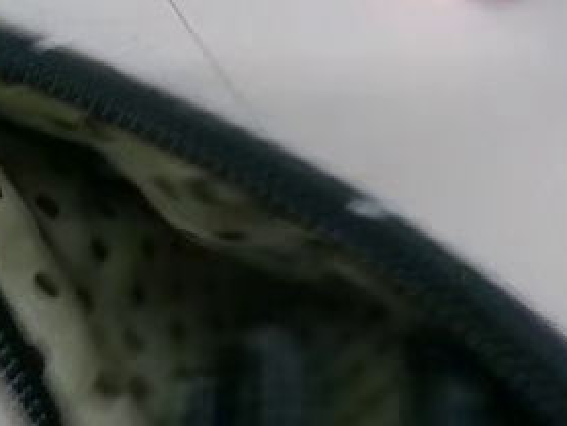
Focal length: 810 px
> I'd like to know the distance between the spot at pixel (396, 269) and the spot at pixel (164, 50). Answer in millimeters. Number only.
210
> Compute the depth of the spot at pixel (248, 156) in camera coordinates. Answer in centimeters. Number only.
7.3
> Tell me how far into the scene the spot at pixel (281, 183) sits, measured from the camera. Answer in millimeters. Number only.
72
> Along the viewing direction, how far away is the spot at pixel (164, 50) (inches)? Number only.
10.5
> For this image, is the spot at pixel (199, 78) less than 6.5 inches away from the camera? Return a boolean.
False
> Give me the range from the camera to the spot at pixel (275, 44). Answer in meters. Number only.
0.290
